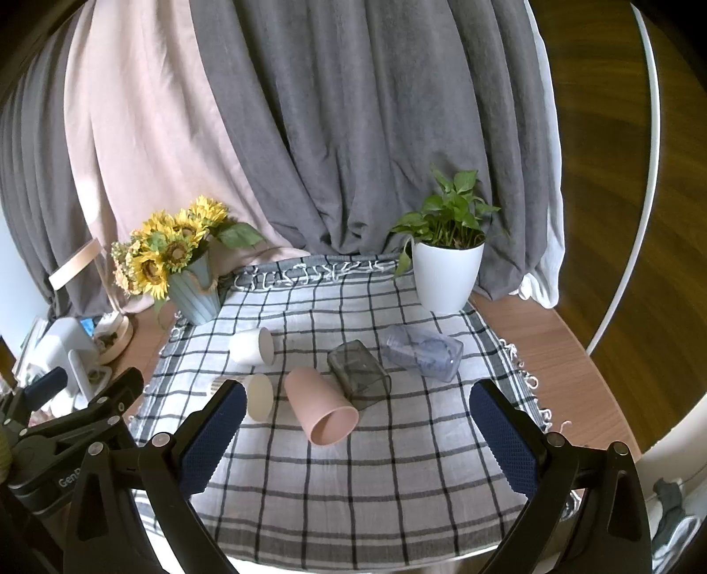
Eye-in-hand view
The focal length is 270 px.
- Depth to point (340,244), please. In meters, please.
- approximately 0.650 m
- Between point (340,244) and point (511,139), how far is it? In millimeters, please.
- approximately 451 mm
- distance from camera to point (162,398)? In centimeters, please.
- approximately 40.1 cm
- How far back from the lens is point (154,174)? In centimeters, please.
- approximately 45.2 cm
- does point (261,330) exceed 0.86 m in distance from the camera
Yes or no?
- no
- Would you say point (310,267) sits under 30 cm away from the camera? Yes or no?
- no
